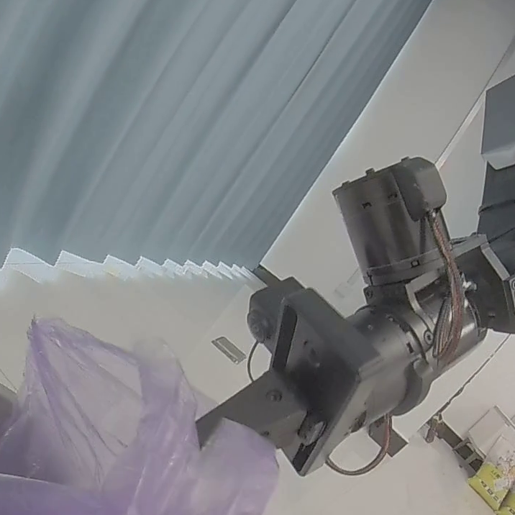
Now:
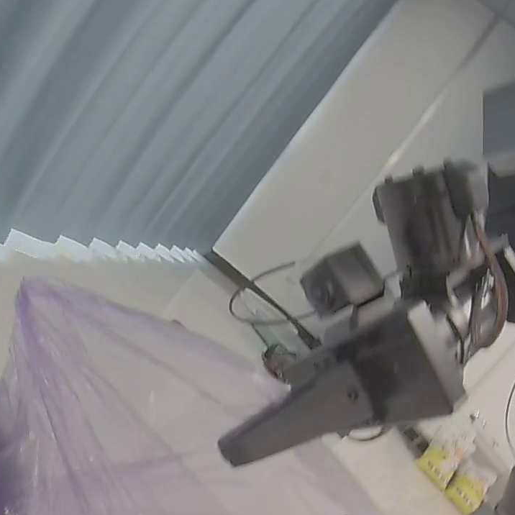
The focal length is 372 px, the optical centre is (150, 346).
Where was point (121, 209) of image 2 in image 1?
[166, 228]
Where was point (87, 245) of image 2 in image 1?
[134, 264]
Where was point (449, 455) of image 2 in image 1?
[503, 473]
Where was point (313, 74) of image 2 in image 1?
[352, 83]
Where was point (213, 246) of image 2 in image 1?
[260, 261]
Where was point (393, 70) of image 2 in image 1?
[434, 73]
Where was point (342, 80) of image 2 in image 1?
[383, 87]
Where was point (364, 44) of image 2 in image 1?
[402, 49]
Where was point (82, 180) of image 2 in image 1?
[128, 202]
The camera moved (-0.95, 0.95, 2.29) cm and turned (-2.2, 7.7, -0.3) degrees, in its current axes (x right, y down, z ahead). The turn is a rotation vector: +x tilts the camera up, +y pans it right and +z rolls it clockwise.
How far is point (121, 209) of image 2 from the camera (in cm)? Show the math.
Match in image 1: (166, 228)
Lens distortion: small
Without the rotation = (166, 228) rotated by (2.2, -7.7, 0.3) degrees = (116, 212)
Disparity in x = 116 - 121 = -5 px, too small to triangulate
Depth ≈ 132.2 cm
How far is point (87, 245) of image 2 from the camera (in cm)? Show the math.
Match in image 1: (134, 264)
Lens distortion: small
Without the rotation = (134, 264) rotated by (2.2, -7.7, 0.3) degrees = (83, 247)
Disparity in x = 83 - 87 = -4 px, too small to triangulate
Depth ≈ 134.3 cm
